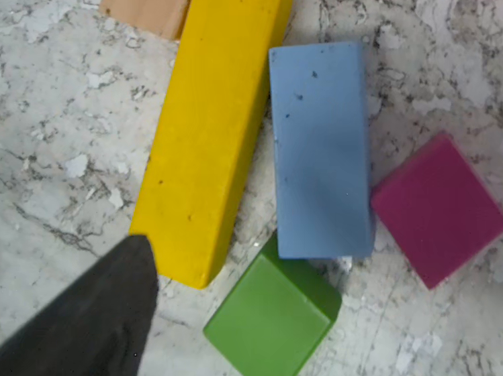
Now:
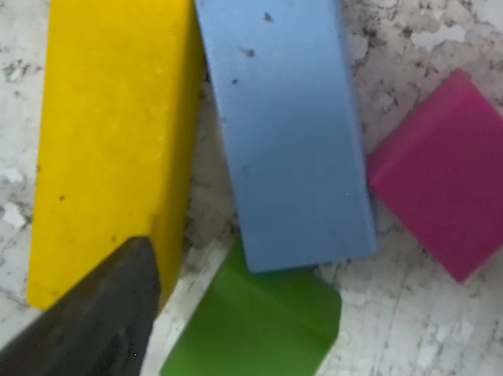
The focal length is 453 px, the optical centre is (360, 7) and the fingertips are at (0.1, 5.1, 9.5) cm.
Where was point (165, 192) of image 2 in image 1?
[229, 190]
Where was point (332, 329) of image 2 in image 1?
[332, 315]
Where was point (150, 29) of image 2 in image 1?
[237, 74]
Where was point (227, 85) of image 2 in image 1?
[282, 118]
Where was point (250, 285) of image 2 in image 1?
[277, 270]
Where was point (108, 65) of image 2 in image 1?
[207, 95]
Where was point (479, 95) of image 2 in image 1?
[457, 152]
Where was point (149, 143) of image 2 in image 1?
[224, 152]
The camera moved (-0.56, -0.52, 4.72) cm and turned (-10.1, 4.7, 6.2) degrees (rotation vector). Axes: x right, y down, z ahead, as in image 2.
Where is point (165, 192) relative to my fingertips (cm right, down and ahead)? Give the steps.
Same point in image 1: (229, 190)
Lens distortion: small
Corrected for the turn = (229, 190) rotated by (10.1, -4.7, -6.2) degrees = (212, 120)
Parallax in y = 120 - 192 = -72 px
Pixels from centre = 120 - 7 = 113 px
Depth = (focal length * move down - pixels from centre * move ahead) / parallax = (453 * (-0.52) - 113 * 4.72) / (-72) = (-235.56 - 533.36) / (-72) = -768.92 / (-72) = 10.7 cm
Right of the camera: about -4.6 cm
Down from the camera: about 4.1 cm
From the fingertips = (right, down, depth) - fingertips = (-4.6, 4.1, 10.7) - (0.1, 5.1, 9.5) = (-4.7, -1.0, 1.2) cm
Between the fingers? maybe
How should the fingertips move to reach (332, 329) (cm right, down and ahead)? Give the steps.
Same point in image 1: (332, 315)
Lens distortion: small
Corrected for the turn = (332, 315) rotated by (10.1, -4.7, -6.2) degrees = (325, 214)
Parallax in y = 214 - 329 = -115 px
Pixels from centre = 214 - 7 = 207 px
Depth = (focal length * move down - pixels from centre * move ahead) / parallax = (453 * (-0.52) - 207 * 4.72) / (-115) = (-235.56 - 977.04) / (-115) = -1212.6 / (-115) = 10.5 cm
Right of the camera: about -0.7 cm
Down from the camera: about 7.0 cm
From the fingertips = (right, down, depth) - fingertips = (-0.7, 7.0, 10.5) - (0.1, 5.1, 9.5) = (-0.8, 1.9, 1.0) cm
Between the fingers? no
